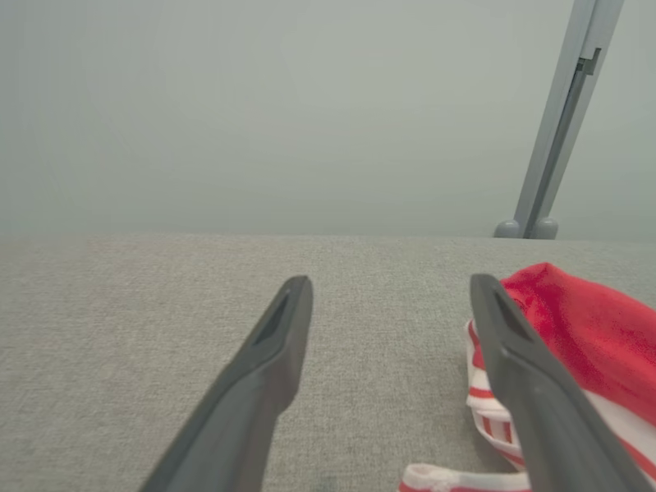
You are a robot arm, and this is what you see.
- pixel of the grey post: (566, 108)
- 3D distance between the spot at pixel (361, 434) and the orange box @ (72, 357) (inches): orange box not visible
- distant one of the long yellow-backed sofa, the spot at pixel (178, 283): long yellow-backed sofa not found
- the spot at pixel (144, 45) depth estimate (inches): 20.9
- front-most of the spot at pixel (129, 88), the spot at pixel (52, 309): spot at pixel (52, 309)
